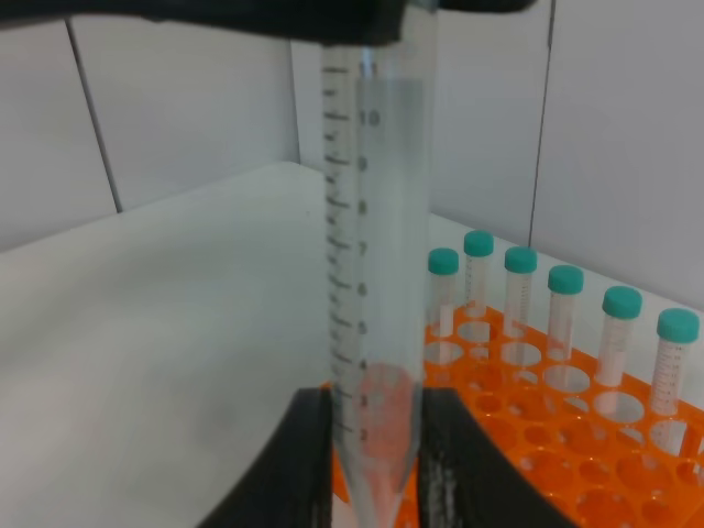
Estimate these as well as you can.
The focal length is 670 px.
**Question:** distance from camera to pixel (x=686, y=400)? (in cm) Leave out the unit.
**Answer:** 51.6

**Question:** Is pixel (x=102, y=476) in excess of 3.5 centimetres from the lens?
**Answer:** Yes

**Question:** For this image, determine the depth of pixel (x=255, y=343). (in cm) Leave out the unit.
**Answer:** 60.3

**Question:** Please give distance of pixel (x=469, y=219) from pixel (x=59, y=487). (in cm) Leave out the unit.
**Answer:** 75.9

**Question:** please estimate depth for pixel (x=688, y=149)
(in cm) Leave out the unit.
**Answer:** 58.7

**Question:** Of pixel (x=469, y=219) and pixel (x=59, y=487), which has the smaller depth?
**Answer:** pixel (x=59, y=487)

**Question:** Depth of pixel (x=53, y=114) from the viewer? (in cm) Leave out the unit.
**Answer:** 77.2

